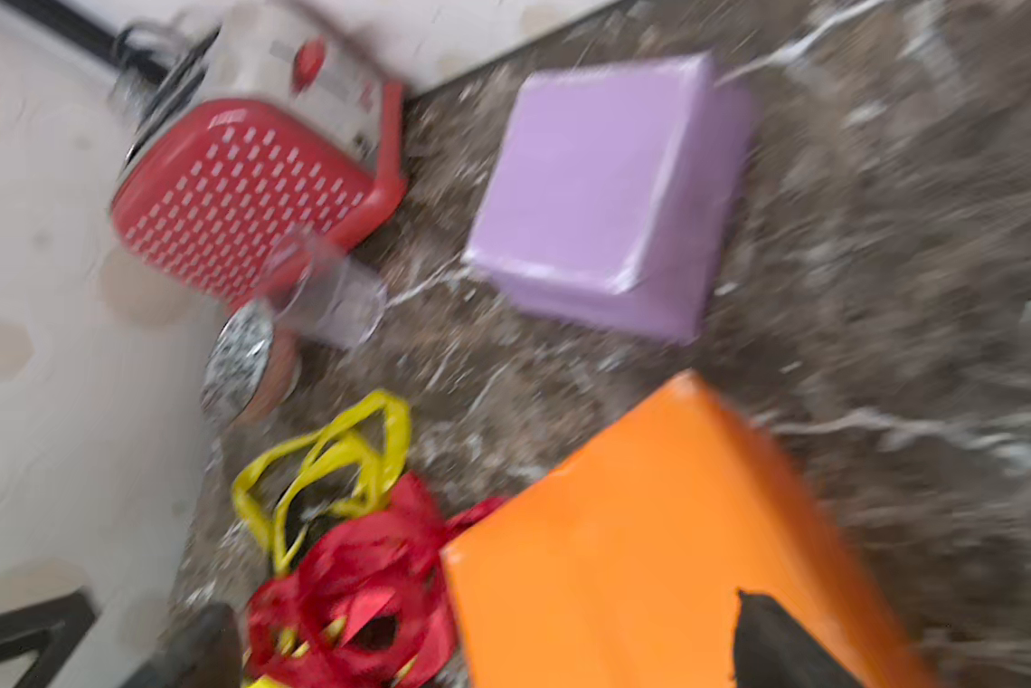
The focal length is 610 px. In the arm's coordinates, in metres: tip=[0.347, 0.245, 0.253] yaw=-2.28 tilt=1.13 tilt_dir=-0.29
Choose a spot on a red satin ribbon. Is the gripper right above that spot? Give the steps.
Red satin ribbon: pixel (365, 572)
Spot straight below the gripper: (867, 646)
Offset right in the picture ≈ -0.298 m
Offset up in the picture ≈ 0.040 m
Picture right, in the arm's axes = (cos(yaw), sin(yaw)) = (cos(-2.28), sin(-2.28)) = (-0.651, -0.759)
Picture up, in the arm's axes = (-sin(yaw), cos(yaw)) = (0.759, -0.651)
Move = offset right · picture right + offset up · picture up = -0.298 · (-0.651, -0.759) + 0.040 · (0.759, -0.651) = (0.224, 0.200) m
Goal = tip + move = (0.347, 0.245) + (0.224, 0.200) = (0.571, 0.445) m
Length of the move = √(0.224² + 0.200²) = 0.300 m
Lined up (within 0.02 m)? 0.300 ≥ 0.02, so no
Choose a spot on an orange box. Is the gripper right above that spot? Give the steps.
Orange box: pixel (594, 579)
Spot straight below the gripper: (867, 646)
Offset right in the picture ≈ -0.062 m
Offset up in the picture ≈ 0.019 m
Picture right, in the arm's axes = (cos(yaw), sin(yaw)) = (cos(-2.28), sin(-2.28)) = (-0.651, -0.759)
Picture up, in the arm's axes = (-sin(yaw), cos(yaw)) = (0.759, -0.651)
Move = offset right · picture right + offset up · picture up = -0.062 · (-0.651, -0.759) + 0.019 · (0.759, -0.651) = (0.055, 0.035) m
Goal = tip + move = (0.347, 0.245) + (0.055, 0.035) = (0.402, 0.280) m
Length of the move = √(0.055² + 0.035²) = 0.065 m
Lined up (within 0.02 m)? 0.065 ≥ 0.02, so no
